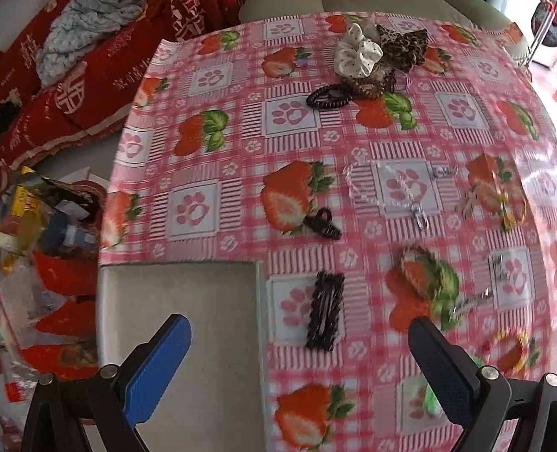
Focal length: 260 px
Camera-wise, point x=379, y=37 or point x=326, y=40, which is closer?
point x=379, y=37
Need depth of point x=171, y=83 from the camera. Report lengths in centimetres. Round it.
about 39 centimeters
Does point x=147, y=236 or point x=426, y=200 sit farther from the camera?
point x=147, y=236
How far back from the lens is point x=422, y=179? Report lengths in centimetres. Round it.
about 26 centimeters
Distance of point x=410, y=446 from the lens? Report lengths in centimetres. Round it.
about 18 centimeters
